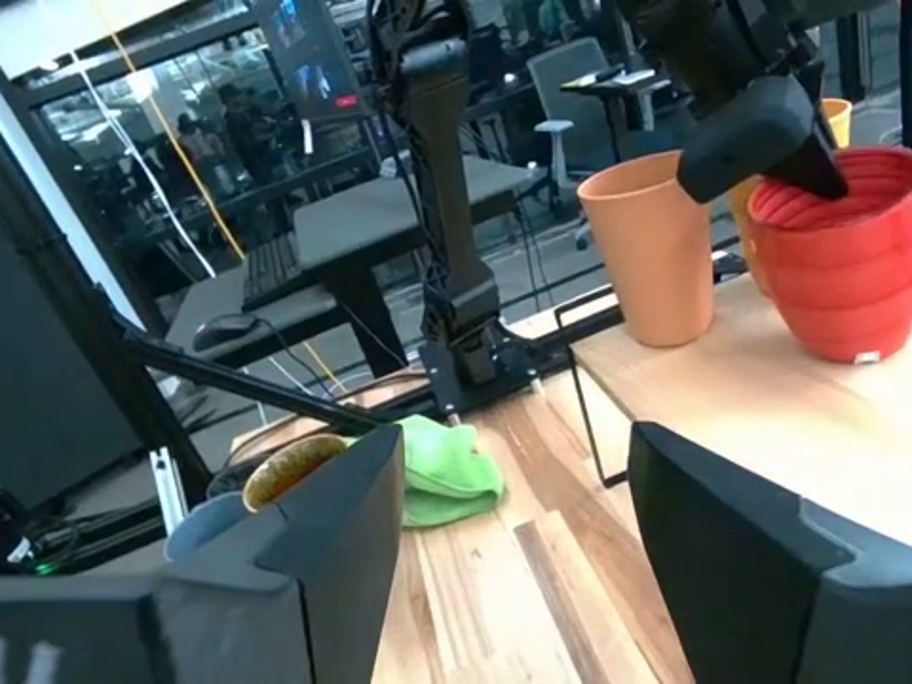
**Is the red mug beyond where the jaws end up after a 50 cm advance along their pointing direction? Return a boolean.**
false

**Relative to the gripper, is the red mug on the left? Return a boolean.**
false

